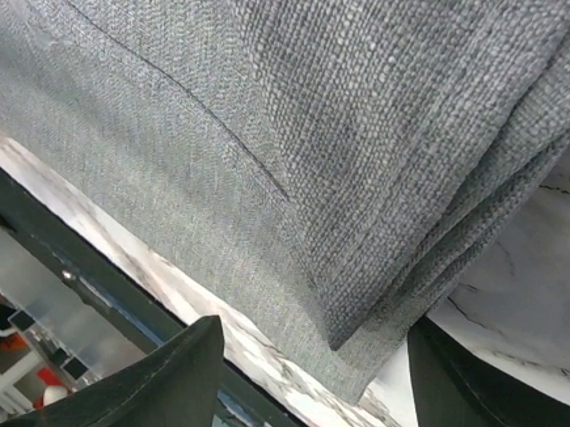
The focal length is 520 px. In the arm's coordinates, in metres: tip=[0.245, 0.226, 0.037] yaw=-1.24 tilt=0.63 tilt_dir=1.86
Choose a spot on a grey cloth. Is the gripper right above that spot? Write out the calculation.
Grey cloth: pixel (319, 122)
Where the gripper would land: (360, 275)
Error right in the image: about 0.006 m (as if seen from straight overhead; perspective puts the point's pixel left of the landing spot)
Error up in the image: about 0.072 m
Image right, in the arm's axes = (cos(yaw), sin(yaw)) = (cos(-1.24), sin(-1.24)) = (0.325, -0.946)
Image up, in the arm's axes = (-sin(yaw), cos(yaw)) = (0.946, 0.325)
Move = error right * image right + error up * image up = 0.006 * (0.325, -0.946) + 0.072 * (0.946, 0.325) = (0.070, 0.018) m
Goal = tip + move = (0.245, 0.226) + (0.070, 0.018) = (0.315, 0.244) m
Distance to move = sqrt(0.070^2 + 0.018^2) = 0.072 m
Lined up (within 0.02 m)? 0.072 >= 0.02, so no
